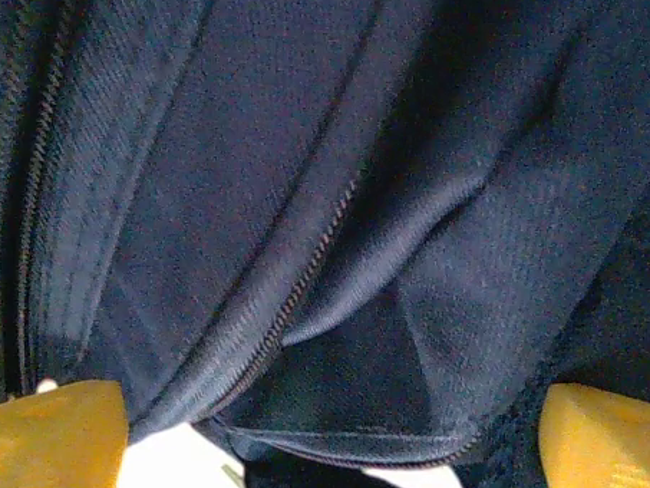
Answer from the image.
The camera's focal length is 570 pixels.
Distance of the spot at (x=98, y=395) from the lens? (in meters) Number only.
0.086
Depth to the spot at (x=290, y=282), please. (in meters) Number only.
0.083
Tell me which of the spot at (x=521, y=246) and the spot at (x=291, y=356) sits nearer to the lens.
spot at (x=521, y=246)
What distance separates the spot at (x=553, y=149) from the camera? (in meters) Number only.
0.069
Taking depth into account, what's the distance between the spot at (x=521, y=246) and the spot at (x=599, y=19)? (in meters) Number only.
0.029
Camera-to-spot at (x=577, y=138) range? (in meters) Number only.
0.068
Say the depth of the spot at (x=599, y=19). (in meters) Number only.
0.064
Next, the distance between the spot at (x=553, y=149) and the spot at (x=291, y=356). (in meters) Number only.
0.060
